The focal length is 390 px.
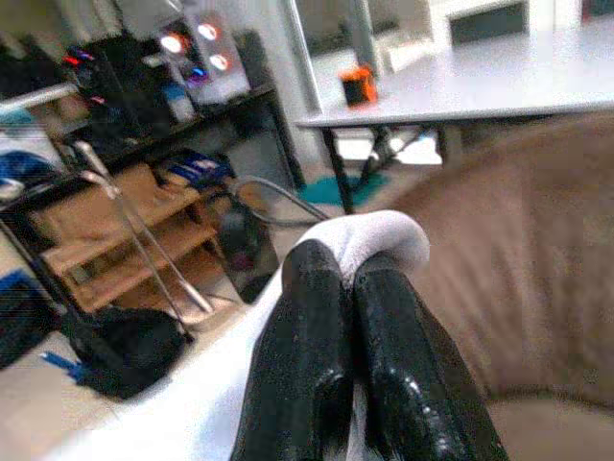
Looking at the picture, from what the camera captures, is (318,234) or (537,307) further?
(537,307)

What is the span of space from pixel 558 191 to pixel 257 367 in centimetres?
56.2

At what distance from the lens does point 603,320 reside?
467 millimetres

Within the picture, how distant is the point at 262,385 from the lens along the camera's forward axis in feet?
0.198

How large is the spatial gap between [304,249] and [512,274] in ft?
1.701

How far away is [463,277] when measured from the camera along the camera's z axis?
1.764ft

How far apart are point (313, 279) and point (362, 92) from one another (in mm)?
940

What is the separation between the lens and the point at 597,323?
47.2cm

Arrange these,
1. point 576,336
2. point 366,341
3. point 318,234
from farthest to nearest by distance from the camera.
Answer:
1. point 576,336
2. point 318,234
3. point 366,341

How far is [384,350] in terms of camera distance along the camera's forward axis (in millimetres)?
62

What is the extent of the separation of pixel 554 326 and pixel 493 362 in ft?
0.322

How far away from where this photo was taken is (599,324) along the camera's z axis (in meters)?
0.470

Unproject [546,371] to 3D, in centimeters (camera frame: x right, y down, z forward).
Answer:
(32.6, 19.6, 52.5)

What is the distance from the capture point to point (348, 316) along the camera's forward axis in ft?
0.229

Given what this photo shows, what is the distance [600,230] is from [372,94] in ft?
2.050

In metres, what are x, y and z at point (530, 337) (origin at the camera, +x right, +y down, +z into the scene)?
(0.302, 0.150, 0.522)

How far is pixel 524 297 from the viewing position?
1.695 feet

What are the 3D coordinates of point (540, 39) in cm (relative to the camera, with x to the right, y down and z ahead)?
(63.7, -51.1, 104.9)

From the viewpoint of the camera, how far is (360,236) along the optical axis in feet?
0.298

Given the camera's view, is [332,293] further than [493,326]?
No

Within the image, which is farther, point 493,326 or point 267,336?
point 493,326

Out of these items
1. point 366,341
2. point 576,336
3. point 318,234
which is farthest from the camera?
point 576,336

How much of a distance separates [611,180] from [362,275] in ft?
1.777
